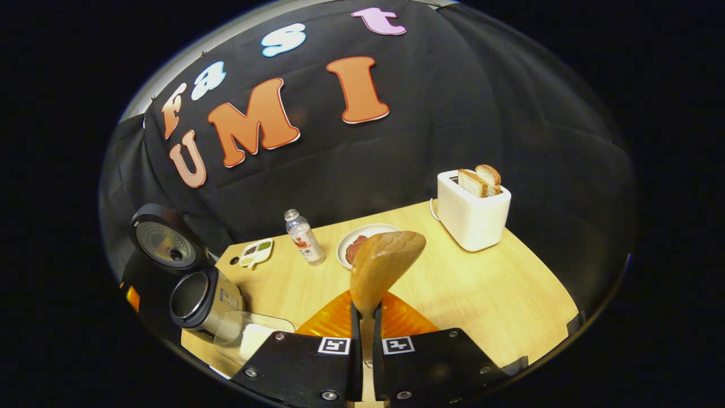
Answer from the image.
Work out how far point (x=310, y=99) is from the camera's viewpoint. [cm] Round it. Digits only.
50
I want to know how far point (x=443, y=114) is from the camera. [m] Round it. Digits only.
0.54
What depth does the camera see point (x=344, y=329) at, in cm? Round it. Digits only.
8
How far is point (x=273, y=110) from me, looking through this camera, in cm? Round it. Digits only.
50
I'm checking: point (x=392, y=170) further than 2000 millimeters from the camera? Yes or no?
No.
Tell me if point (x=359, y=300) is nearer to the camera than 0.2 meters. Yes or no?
Yes.
